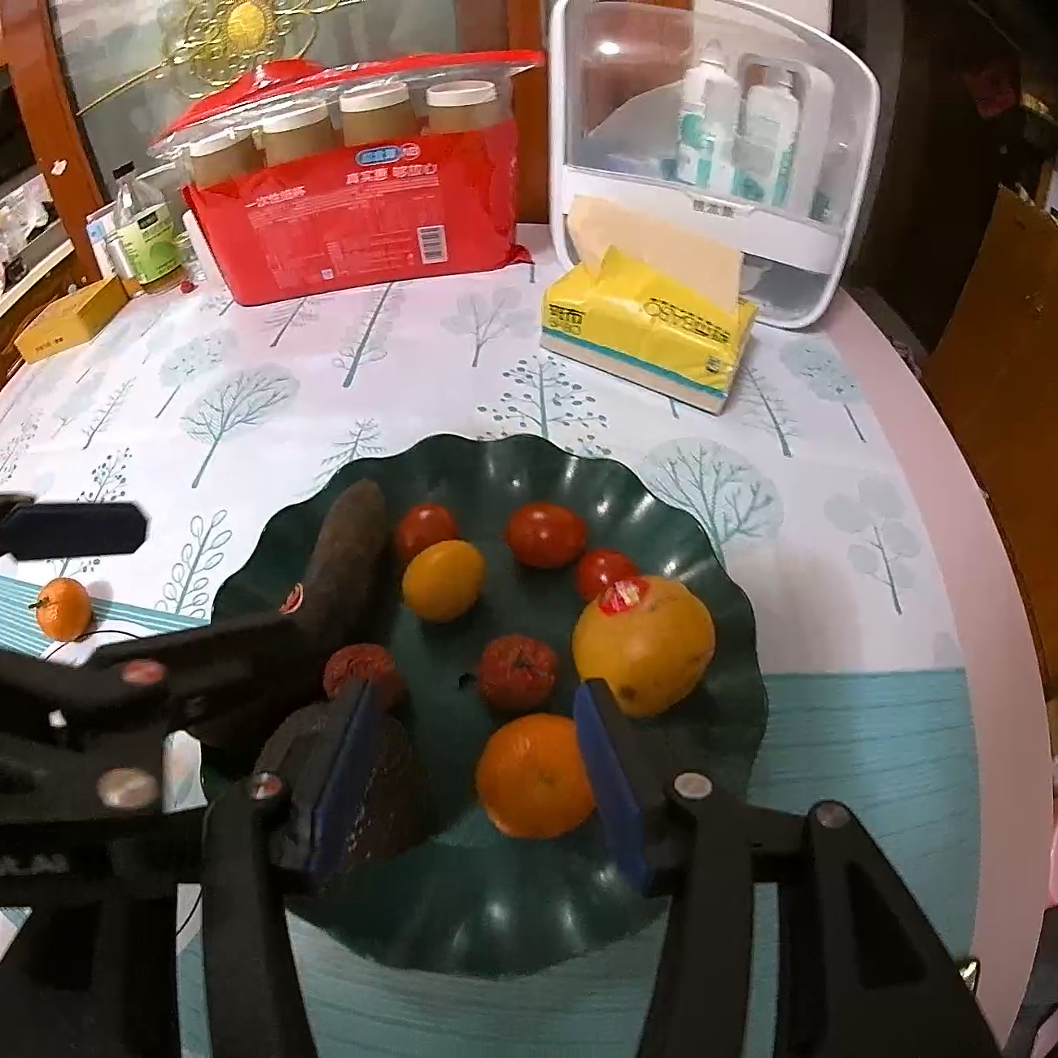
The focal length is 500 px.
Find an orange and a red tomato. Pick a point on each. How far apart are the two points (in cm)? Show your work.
Orange: pixel (530, 776), depth ≈ 15.1 cm
Red tomato: pixel (544, 534), depth ≈ 21.3 cm
Offset in the image plane ≈ 8.3 cm
Depth offset = 21.3 − 15.1 = 6.2 cm
Straight-line distance = √(offset in the image plane² + depth offset²) = √(8.3² + 6.2²) = 10.4 cm
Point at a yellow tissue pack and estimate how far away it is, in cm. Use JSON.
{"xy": [629, 321], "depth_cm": 27.0}
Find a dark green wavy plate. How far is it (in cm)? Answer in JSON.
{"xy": [480, 902], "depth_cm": 15.0}
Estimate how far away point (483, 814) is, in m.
0.172
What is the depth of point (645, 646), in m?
0.158
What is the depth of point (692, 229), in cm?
27.7
